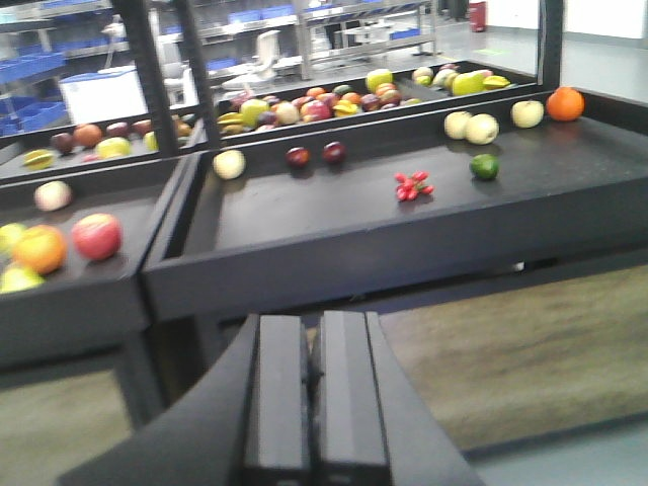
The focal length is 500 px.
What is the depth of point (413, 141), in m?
1.475
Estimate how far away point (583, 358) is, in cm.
106.6
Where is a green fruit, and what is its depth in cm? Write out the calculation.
Position in the image: (484, 164)
Opposite edges: (470, 167), (498, 167)
Apparent size = 498 - 470 = 28 px
True size ≈ 5.9 cm
Distance = focal length * true size / apparent size = 500 * 5.9 / 28 = 105.4 cm
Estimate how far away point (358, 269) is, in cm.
84.0
